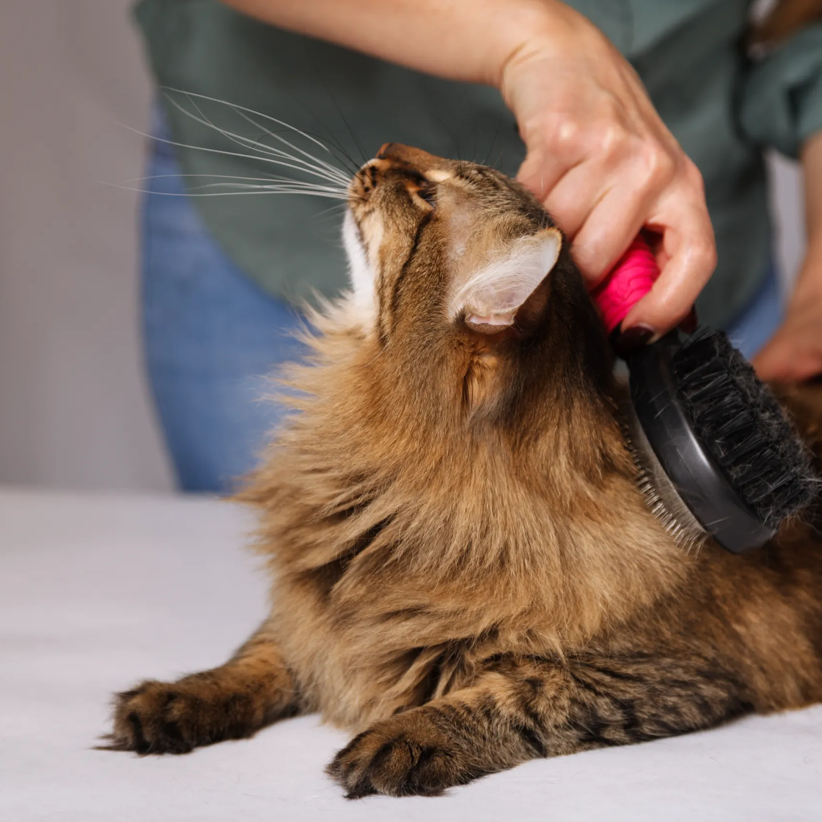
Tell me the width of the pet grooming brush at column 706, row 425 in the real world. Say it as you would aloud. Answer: fifty-nine millimetres
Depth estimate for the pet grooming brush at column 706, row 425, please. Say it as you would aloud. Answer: six hundred eighty-six millimetres
